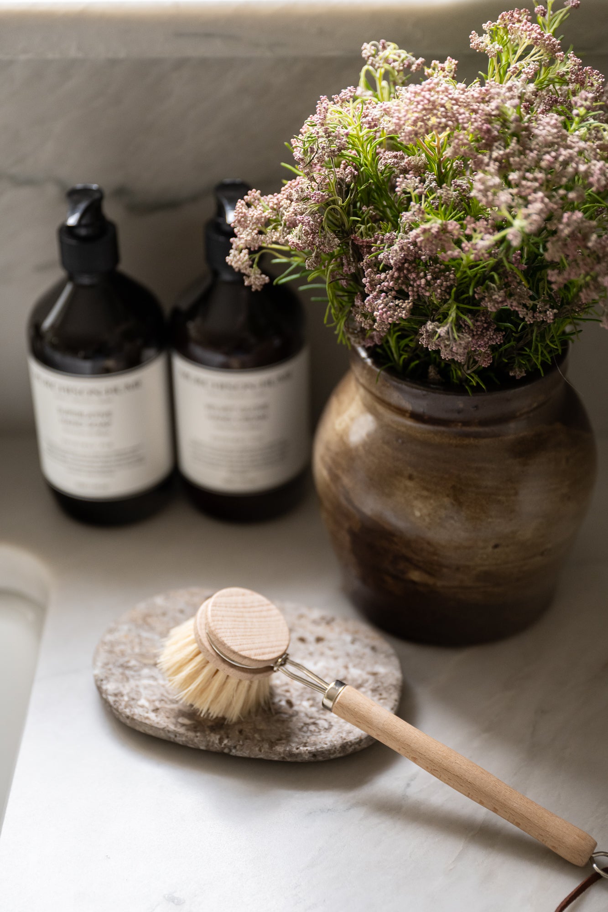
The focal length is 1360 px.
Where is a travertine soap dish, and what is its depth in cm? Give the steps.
Pixel: (288, 697)
Edge pixels: (93, 673), (400, 695)
Span in pixels = √((400 - 93)² + (695 - 673)²) = 308 px
Actual span ≈ 15.6 cm
Distance = focal length × actual span / span in pixels = 1360 × 15.6 / 308 = 68.9 cm
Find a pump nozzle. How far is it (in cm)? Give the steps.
Pixel: (224, 226)
Edge pixels: (218, 272), (230, 178)
Span in pixels = √((230 - 218)² + (272 - 178)²) = 95 px
Actual span ≈ 5.2 cm
Distance = focal length × actual span / span in pixels = 1360 × 5.2 / 95 = 74.4 cm
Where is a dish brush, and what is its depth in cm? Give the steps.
Pixel: (243, 686)
Edge pixels: (177, 627), (593, 846)
Span in pixels = √((593 - 177)² + (846 - 627)²) = 470 px
Actual span ≈ 22.6 cm
Distance = focal length × actual span / span in pixels = 1360 × 22.6 / 470 = 65.4 cm
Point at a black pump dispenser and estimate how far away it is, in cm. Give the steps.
Pixel: (239, 385)
Edge pixels: (226, 182), (247, 519)
Span in pixels = √((247 - 226)² + (519 - 182)²) = 338 px
Actual span ≈ 19.3 cm
Distance = focal length × actual span / span in pixels = 1360 × 19.3 / 338 = 77.7 cm
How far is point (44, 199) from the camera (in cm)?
81.0
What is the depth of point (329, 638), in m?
0.72
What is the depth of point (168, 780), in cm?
65.9
